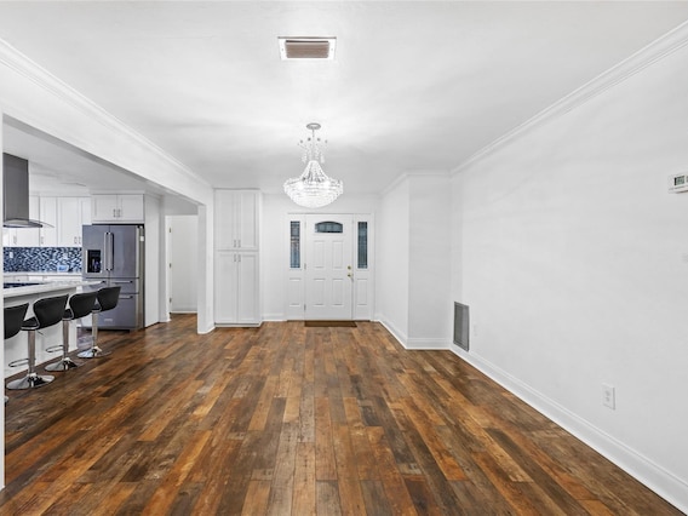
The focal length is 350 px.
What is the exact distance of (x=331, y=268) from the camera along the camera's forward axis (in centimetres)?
702

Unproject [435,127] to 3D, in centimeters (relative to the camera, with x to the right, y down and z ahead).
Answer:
(84, -120, 328)

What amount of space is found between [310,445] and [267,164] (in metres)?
3.37

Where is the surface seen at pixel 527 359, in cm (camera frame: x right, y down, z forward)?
(167, 92, 324)

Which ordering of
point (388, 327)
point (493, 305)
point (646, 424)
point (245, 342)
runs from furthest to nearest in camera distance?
point (388, 327)
point (245, 342)
point (493, 305)
point (646, 424)

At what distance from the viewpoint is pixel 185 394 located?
3267mm

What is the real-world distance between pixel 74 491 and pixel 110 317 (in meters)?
4.66

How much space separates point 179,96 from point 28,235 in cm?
595

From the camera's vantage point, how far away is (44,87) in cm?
227

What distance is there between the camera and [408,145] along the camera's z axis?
12.5 ft

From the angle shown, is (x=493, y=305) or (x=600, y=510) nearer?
(x=600, y=510)

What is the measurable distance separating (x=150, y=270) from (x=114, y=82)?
4540mm

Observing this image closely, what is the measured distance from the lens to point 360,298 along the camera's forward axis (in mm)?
7054

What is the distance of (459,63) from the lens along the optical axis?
85.3 inches

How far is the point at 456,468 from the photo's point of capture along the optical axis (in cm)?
218

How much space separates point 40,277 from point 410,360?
21.1 ft

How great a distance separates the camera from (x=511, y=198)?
353 centimetres

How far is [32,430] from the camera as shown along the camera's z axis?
8.44 feet

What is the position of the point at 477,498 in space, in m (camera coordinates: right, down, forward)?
(0.72, 1.29, 1.91)

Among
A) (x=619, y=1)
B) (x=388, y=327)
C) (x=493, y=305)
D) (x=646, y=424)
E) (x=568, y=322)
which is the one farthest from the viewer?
(x=388, y=327)

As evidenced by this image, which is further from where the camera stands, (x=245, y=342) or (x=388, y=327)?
(x=388, y=327)

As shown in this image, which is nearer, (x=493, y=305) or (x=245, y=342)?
(x=493, y=305)

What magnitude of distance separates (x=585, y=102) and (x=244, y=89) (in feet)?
7.98
